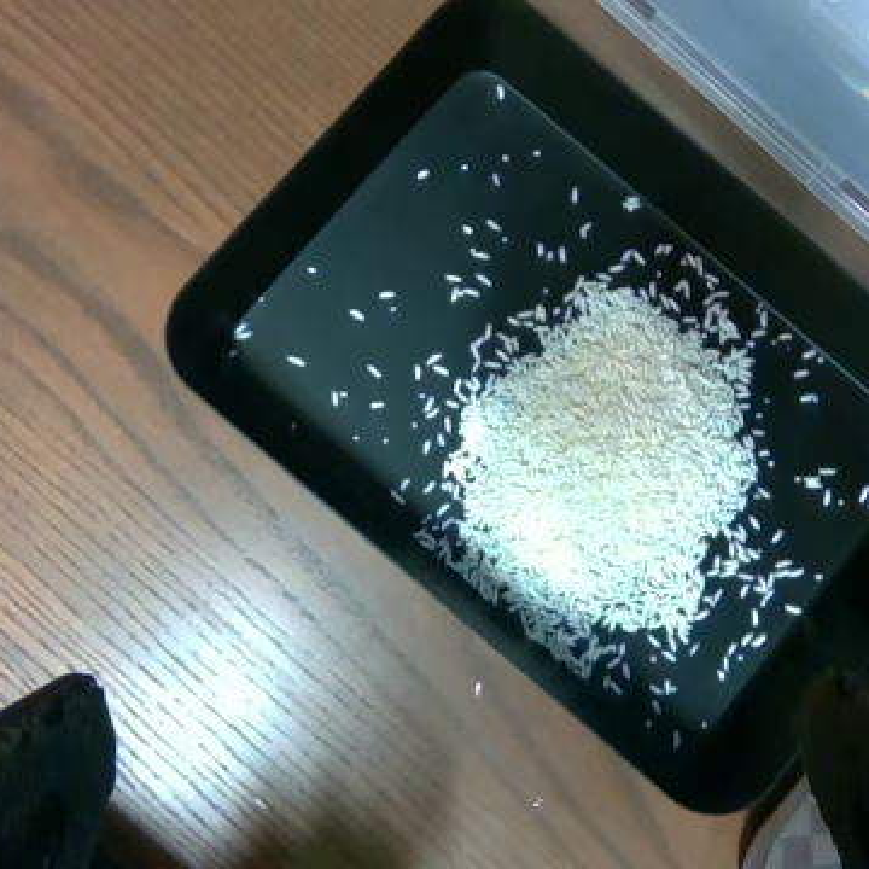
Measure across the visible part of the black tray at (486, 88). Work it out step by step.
Actual span ≈ 19.6 cm
Opposite edges: (435, 592), (766, 205)
Span in pixels = √((766 − 435)² + (592 − 205)²) = 509 px
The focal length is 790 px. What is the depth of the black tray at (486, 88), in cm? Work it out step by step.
Depth = focal length × actual span / span in pixels = 790 × 19.6 / 509 = 30.4 cm
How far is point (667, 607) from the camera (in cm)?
31.0
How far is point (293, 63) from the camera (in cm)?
31.8
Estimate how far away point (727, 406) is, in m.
0.32
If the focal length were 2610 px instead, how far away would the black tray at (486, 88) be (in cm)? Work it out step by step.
Depth = focal length × actual span / span in pixels = 2610 × 19.6 / 509 = 100.5 cm
